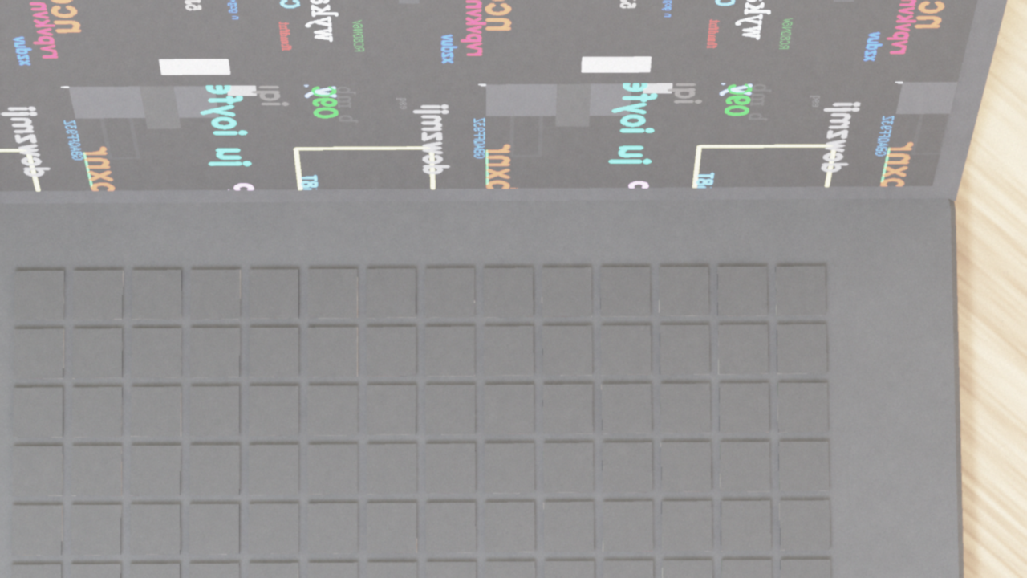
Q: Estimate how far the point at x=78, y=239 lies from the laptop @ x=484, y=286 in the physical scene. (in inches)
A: Approximately 5.2 in
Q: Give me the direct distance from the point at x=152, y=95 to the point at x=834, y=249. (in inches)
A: Approximately 9.0 in
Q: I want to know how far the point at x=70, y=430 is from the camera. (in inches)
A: Approximately 41.9 in
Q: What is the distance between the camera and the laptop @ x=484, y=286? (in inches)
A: Approximately 42.1 in
